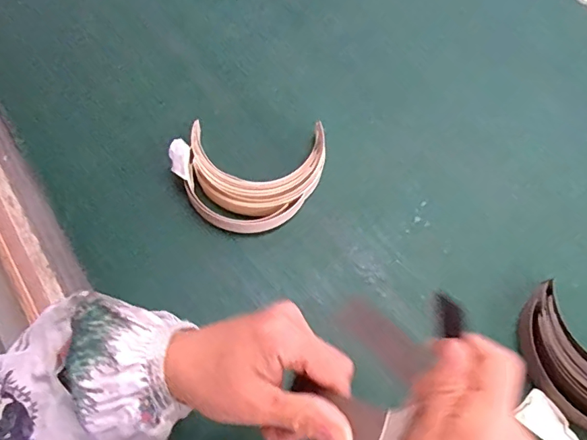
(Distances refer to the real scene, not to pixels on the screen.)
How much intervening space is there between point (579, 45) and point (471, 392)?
645mm

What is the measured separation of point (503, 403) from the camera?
0.763 feet

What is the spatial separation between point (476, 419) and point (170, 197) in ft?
1.315

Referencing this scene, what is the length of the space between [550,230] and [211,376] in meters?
0.451

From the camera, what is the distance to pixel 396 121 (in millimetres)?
607

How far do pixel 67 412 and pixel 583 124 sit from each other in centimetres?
65.8

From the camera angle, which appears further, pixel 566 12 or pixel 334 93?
pixel 566 12

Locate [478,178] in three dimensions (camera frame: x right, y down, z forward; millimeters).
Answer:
(225, -50, 582)

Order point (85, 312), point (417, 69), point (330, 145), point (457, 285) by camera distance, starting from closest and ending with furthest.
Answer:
point (85, 312), point (457, 285), point (330, 145), point (417, 69)

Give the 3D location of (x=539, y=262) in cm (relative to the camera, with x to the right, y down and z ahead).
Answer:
(27.1, 4.7, 52.6)

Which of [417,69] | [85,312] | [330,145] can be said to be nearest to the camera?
[85,312]

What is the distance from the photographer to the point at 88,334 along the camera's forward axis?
0.274 meters

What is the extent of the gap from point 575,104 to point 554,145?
0.079 meters

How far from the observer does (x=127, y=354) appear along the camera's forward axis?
271 millimetres

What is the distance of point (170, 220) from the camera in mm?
529

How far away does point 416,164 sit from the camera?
58.1cm

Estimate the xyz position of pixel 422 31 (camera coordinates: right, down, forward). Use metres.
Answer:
(0.185, -0.270, 0.683)

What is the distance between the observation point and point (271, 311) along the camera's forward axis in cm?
27.1

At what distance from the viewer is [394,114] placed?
24.10 inches

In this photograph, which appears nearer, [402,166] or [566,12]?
[402,166]

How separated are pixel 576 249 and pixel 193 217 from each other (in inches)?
16.94

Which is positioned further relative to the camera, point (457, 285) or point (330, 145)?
point (330, 145)

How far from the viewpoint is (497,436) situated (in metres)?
0.226
